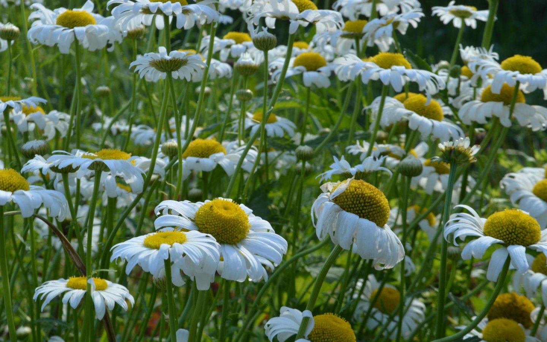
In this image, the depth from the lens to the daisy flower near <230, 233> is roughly 35cm.
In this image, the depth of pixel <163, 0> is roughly 42cm.
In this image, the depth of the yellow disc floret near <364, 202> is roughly 36cm.
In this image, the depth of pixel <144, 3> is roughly 41cm.
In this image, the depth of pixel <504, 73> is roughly 51cm.
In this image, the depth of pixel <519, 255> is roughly 38cm.
